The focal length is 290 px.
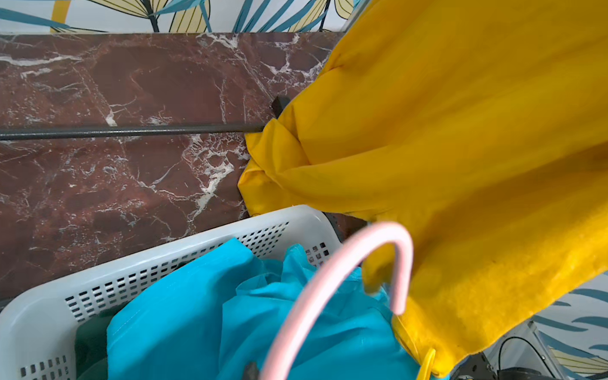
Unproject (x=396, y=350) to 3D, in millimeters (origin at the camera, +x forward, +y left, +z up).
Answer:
(259, -79, -132)

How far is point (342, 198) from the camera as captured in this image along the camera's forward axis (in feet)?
1.070

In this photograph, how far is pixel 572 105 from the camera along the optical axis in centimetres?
18.1

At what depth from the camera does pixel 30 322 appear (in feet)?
0.646

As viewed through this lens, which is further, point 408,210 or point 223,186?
point 223,186

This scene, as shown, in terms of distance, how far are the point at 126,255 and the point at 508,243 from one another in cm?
37.4

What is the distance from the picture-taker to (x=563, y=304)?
2.214ft

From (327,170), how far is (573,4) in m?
0.203

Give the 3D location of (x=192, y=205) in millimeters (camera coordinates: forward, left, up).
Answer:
(404, 165, -21)

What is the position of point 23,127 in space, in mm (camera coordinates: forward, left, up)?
(324, 357, 75)

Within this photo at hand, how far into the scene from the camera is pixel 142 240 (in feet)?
1.137

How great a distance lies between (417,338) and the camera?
245 mm

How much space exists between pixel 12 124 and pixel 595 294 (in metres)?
1.011

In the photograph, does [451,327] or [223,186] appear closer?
[451,327]

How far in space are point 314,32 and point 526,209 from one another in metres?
0.688

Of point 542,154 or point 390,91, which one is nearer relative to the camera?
point 542,154

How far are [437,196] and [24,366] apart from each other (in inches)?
13.61

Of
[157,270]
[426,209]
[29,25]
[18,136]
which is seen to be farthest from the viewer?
[29,25]

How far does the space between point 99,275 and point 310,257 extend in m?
0.255

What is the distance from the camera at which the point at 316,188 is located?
0.353m

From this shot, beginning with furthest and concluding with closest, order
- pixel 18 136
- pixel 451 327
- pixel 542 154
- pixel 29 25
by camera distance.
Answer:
pixel 29 25, pixel 18 136, pixel 451 327, pixel 542 154

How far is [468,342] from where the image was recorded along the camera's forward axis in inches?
8.54

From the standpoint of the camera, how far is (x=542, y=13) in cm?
21.5
